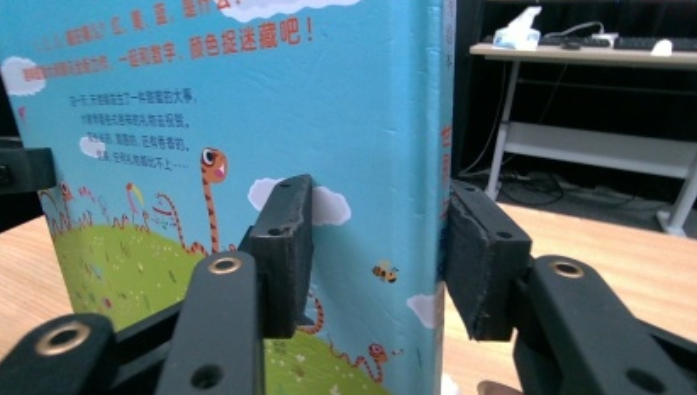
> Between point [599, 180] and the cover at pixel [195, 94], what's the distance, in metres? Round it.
About 2.2 m.
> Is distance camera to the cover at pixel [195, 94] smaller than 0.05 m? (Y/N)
N.
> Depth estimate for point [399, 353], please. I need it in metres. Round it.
Estimated at 0.1 m.
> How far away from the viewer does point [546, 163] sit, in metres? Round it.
Looks like 2.0 m.
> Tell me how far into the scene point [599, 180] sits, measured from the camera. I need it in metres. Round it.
Maybe 1.9 m.
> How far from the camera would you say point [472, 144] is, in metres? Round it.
The camera is 1.8 m from point [472, 144].
